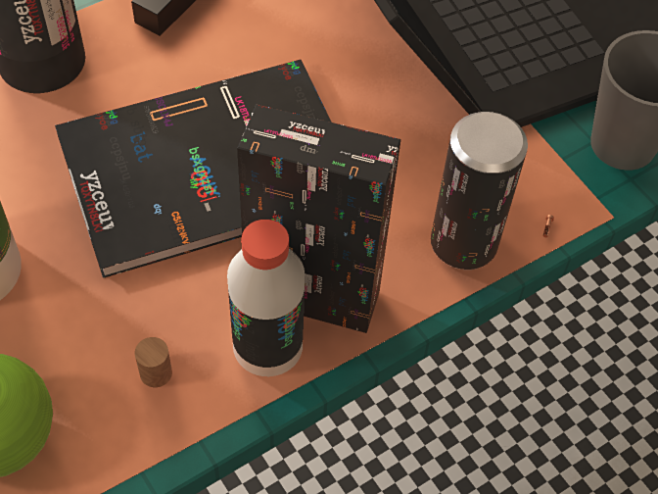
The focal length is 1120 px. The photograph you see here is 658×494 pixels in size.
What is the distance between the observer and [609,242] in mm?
909

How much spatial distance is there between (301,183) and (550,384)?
1.197m

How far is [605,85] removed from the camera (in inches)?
34.26

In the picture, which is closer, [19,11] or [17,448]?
[17,448]

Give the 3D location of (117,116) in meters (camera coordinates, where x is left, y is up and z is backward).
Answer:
(0.176, 0.108, -0.926)

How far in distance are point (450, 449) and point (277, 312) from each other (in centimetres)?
106.4

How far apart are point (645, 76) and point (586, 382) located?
978 millimetres

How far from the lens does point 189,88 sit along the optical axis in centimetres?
96.2

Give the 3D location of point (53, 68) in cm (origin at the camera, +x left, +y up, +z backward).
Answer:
(23.1, 15.0, -93.5)

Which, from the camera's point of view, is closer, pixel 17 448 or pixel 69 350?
pixel 17 448

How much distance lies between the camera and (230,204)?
882mm

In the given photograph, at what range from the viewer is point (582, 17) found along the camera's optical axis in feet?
3.300

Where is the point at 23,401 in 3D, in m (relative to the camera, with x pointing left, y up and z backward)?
(0.199, -0.101, -0.728)

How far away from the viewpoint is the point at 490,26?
99.5 cm

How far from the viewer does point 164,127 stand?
0.921 meters

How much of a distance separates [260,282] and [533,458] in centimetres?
112.3

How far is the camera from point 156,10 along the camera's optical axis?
97.3cm

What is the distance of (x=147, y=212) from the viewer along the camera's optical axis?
0.875 m

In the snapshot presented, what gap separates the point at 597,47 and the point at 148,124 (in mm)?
395

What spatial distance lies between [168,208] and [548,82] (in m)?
0.342
